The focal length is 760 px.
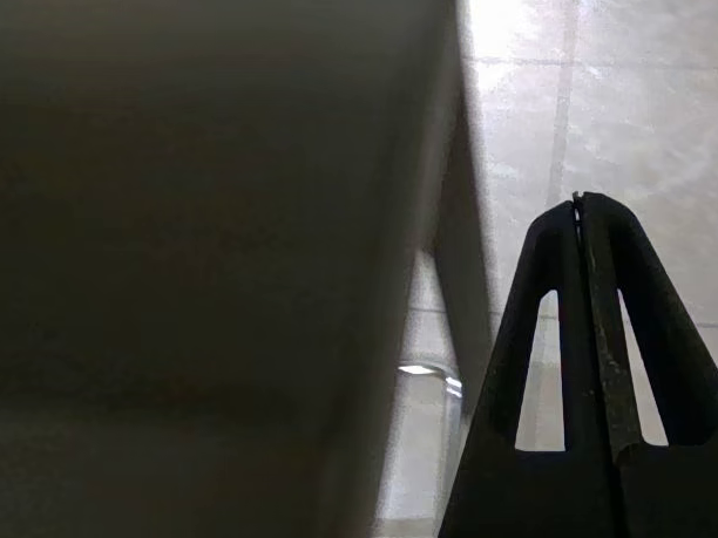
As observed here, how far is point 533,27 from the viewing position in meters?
1.424

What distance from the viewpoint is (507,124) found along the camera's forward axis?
122.1 centimetres

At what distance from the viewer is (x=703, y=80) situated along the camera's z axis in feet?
4.018

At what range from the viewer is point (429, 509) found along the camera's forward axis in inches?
31.17

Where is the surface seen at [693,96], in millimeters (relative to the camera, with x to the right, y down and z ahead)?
(565, -294, 1197)

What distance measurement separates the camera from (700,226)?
3.239 feet

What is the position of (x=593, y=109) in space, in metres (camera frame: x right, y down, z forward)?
(0.390, -0.268, 1.215)

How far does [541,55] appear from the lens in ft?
4.441

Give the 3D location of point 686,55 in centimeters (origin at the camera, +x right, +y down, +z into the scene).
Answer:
(59.3, -39.1, 128.3)

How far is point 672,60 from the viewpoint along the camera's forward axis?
1.278 meters

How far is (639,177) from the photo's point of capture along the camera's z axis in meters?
1.079

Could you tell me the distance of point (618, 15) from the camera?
1413mm

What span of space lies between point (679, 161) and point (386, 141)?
948mm
